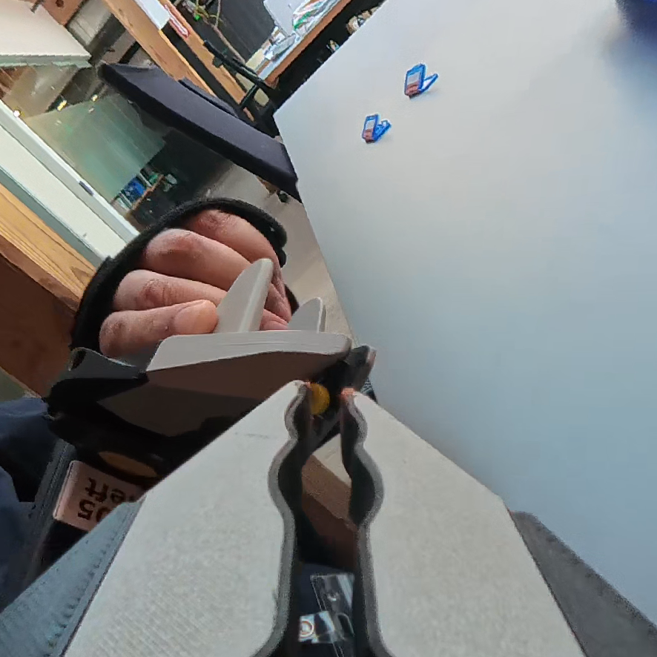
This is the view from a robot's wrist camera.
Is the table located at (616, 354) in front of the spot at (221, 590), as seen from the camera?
no

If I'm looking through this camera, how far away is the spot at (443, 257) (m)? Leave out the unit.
0.36

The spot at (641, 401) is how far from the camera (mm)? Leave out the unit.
185

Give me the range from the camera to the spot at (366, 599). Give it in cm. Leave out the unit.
7

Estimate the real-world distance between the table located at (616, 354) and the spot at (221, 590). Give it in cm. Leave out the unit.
18

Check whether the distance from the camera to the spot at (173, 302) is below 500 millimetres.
yes

